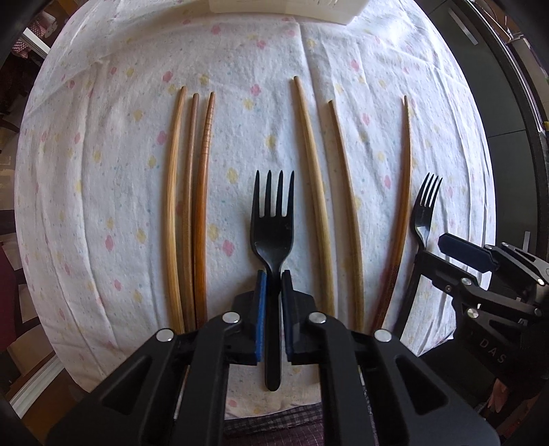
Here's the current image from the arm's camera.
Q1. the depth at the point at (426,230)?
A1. 142 millimetres

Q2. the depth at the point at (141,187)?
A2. 114 millimetres

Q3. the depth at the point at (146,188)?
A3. 115 millimetres

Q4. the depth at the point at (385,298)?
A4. 141 millimetres

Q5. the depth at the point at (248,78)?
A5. 117 millimetres

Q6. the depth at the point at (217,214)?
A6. 123 millimetres

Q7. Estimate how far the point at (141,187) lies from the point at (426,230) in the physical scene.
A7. 216 millimetres

